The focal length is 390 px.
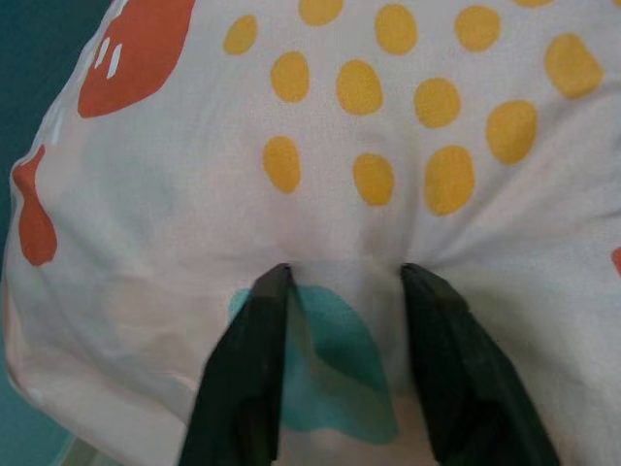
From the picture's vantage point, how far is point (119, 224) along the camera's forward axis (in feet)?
0.399

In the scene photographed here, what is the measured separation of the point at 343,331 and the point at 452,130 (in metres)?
0.057

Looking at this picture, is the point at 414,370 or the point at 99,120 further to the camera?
the point at 99,120

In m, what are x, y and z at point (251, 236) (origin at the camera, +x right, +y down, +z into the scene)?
(-0.015, 0.003, 0.106)

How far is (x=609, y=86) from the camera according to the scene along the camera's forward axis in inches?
3.44

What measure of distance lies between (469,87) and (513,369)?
0.208 ft

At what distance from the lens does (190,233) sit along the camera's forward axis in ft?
0.361

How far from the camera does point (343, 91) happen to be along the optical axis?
98 mm

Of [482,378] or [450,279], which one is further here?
[450,279]

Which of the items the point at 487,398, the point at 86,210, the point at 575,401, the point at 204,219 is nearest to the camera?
the point at 487,398

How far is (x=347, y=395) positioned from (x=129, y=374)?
8.1 cm

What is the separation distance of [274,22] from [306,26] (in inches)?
0.39

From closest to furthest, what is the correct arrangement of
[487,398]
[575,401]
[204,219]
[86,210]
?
[487,398] → [575,401] → [204,219] → [86,210]

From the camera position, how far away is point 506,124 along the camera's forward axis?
0.302 feet

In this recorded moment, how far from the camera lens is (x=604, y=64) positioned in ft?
0.287

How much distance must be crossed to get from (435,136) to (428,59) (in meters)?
0.018

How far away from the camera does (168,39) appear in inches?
5.04

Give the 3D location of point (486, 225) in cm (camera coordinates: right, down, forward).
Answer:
(4.4, 0.0, 9.6)

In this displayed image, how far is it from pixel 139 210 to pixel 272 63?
5.8cm

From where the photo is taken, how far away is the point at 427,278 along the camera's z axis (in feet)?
0.304

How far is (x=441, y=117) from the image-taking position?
95 mm

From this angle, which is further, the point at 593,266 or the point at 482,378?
the point at 593,266

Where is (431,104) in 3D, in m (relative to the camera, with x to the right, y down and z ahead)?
(0.030, -0.030, 0.096)
